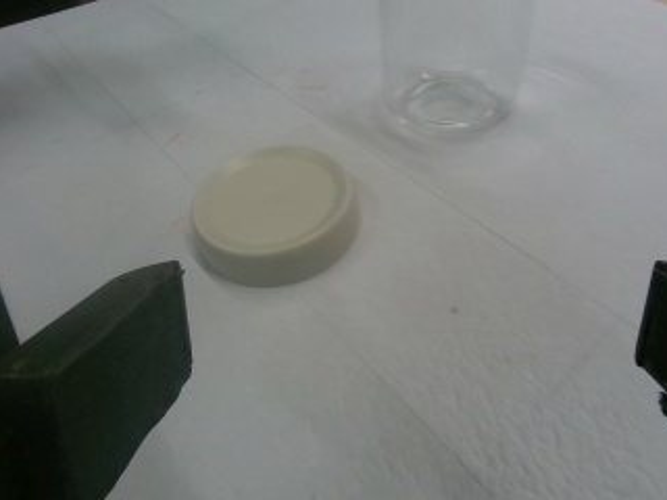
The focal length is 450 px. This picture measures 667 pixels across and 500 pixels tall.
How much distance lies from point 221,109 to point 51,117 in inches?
4.92

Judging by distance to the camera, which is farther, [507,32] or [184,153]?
[184,153]

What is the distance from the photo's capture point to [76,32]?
17.09 inches

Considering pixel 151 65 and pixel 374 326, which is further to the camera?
pixel 151 65

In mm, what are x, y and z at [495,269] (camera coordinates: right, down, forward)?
(76, 9, 206)

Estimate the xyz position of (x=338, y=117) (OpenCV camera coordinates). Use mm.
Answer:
(4, -88, 301)

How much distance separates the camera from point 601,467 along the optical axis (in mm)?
147

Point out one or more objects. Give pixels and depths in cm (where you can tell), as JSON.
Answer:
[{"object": "jar", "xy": [451, 71]}, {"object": "lid", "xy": [274, 213], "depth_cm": 22.1}]

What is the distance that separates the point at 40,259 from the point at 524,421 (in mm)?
246

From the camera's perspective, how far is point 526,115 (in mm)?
278

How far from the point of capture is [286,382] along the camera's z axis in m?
0.184

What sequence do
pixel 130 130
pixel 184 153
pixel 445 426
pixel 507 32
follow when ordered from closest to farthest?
pixel 445 426
pixel 507 32
pixel 184 153
pixel 130 130

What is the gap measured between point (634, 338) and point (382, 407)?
0.350 feet

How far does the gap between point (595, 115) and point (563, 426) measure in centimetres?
20.3

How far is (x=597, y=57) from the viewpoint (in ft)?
1.030

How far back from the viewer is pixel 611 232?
21.0 cm

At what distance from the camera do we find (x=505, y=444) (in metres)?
0.157

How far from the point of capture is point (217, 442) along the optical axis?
17.3 centimetres
